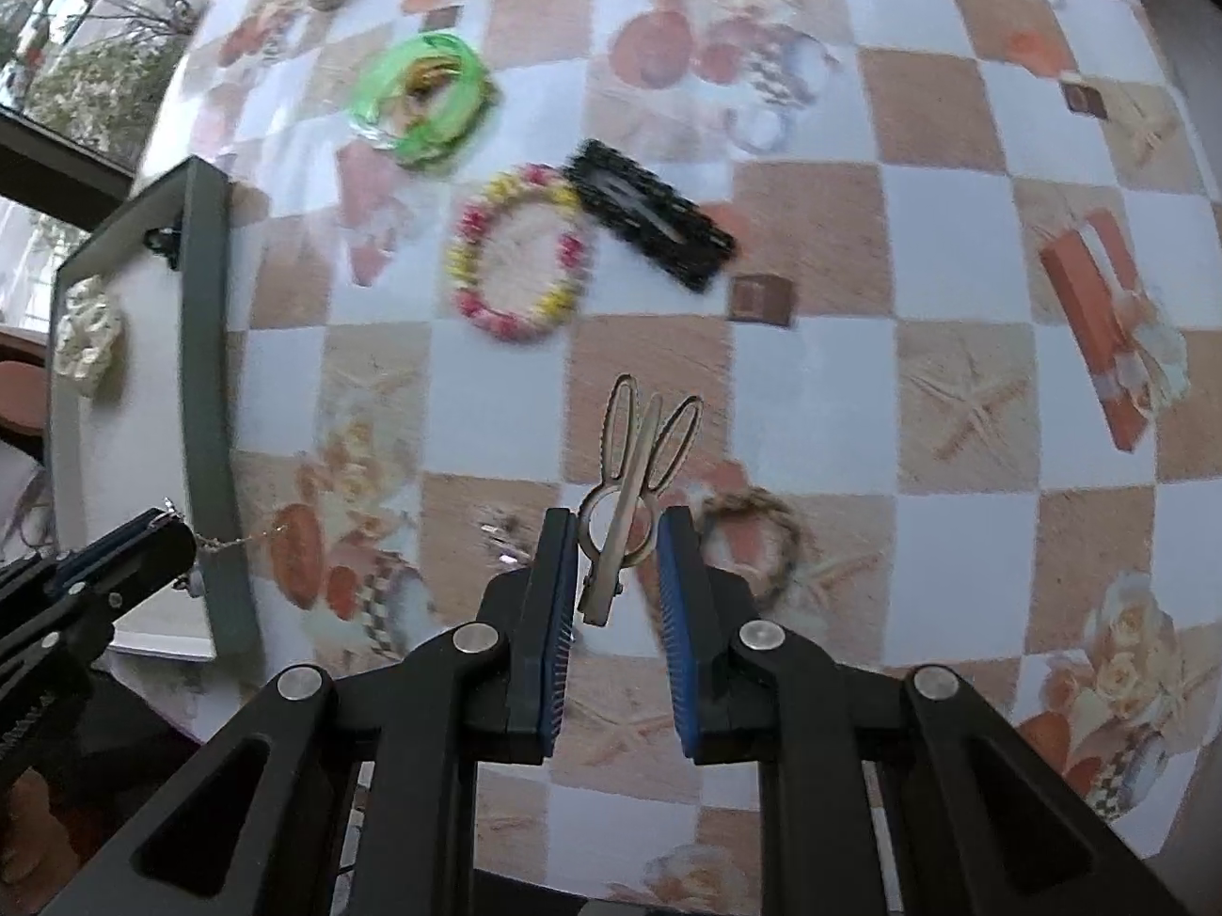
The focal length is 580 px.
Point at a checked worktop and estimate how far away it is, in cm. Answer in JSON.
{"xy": [958, 230], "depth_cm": 20.1}
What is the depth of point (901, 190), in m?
0.209
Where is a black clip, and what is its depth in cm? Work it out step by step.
Position in the image: (652, 215)
Edge pixels: (625, 242), (669, 185)
Span in the image = sqrt((669 - 625)^2 + (242 - 185)^2) = 72 px
Real span ≈ 3.0 cm
Distance = focal length * real span / span in the image = 580 * 3.0 / 72 = 24.2 cm
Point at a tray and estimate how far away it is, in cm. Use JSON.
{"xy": [205, 400], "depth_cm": 25.8}
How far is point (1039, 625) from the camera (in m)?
0.169
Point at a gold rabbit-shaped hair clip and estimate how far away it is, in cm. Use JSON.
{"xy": [633, 484], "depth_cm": 12.9}
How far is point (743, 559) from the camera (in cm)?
20.5
